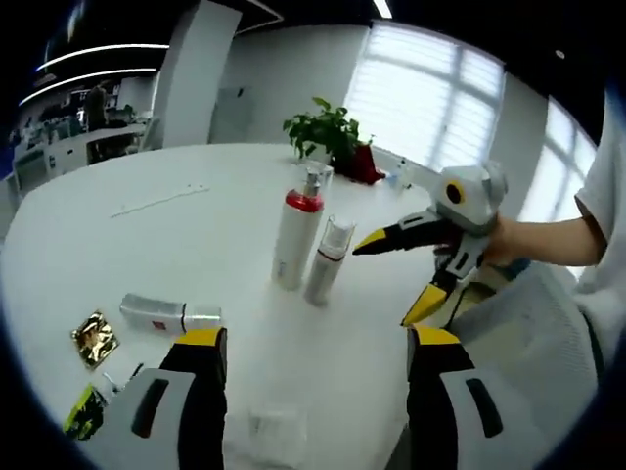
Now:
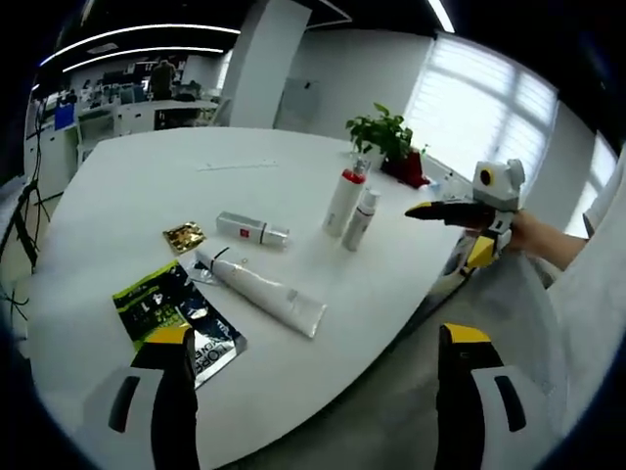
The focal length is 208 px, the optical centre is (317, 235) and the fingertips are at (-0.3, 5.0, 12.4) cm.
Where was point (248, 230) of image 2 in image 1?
[163, 321]
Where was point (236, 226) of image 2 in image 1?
[145, 318]
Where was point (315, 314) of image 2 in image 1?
[295, 437]
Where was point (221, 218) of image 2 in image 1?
[124, 308]
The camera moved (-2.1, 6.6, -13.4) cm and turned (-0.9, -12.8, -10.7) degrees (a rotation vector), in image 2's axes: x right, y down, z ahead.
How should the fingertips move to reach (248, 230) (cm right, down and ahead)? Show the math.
Match in image 1: (163, 321)
Lens distortion: too large to triangulate
Depth: about 32.3 cm
Right of the camera: about -11.1 cm
Down from the camera: about -0.8 cm
Offset = (right, down, depth) - fingertips = (-11.1, -0.8, 32.3) - (-0.3, 5.0, 12.4) = (-10.8, -5.8, 19.9) cm
Is that point where the fingertips would close? no
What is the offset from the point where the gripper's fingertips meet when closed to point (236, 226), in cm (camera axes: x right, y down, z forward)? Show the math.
Match in image 1: (145, 318)
Lens distortion: too large to triangulate
Depth: about 31.8 cm
Right of the camera: about -13.1 cm
Down from the camera: about -1.4 cm
Offset = (right, down, depth) - fingertips = (-13.1, -1.4, 31.8) - (-0.3, 5.0, 12.4) = (-12.8, -6.4, 19.4) cm
Is that point where the fingertips would close? no
